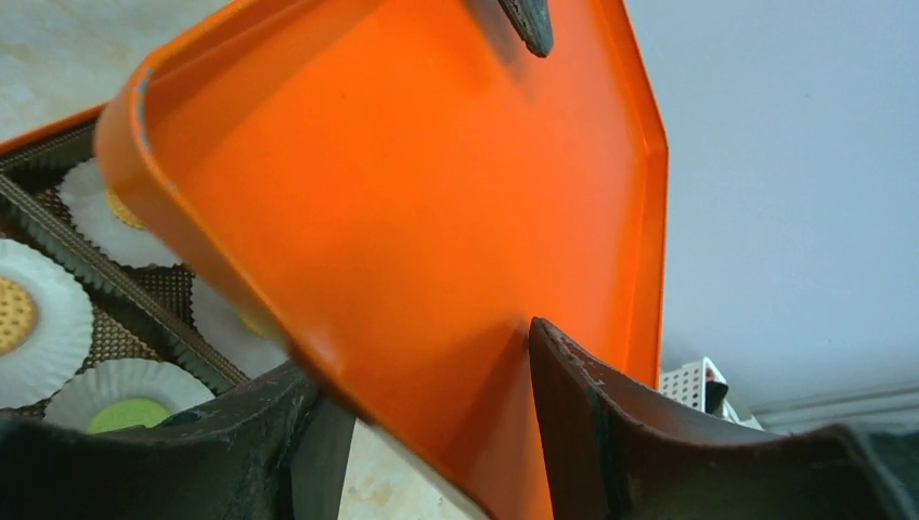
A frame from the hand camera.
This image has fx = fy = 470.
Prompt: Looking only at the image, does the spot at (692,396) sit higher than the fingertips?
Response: No

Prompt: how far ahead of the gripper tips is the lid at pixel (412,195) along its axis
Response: Approximately 0.013 meters

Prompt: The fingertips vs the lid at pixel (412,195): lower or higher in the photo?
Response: Lower

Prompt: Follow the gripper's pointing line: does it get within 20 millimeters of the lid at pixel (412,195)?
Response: No

